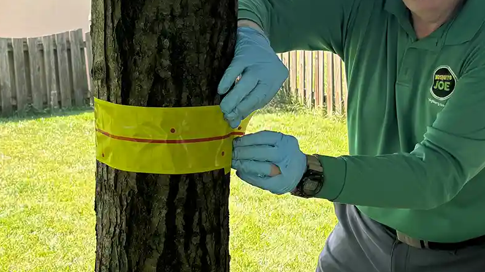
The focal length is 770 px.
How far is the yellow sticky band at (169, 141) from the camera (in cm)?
181.2
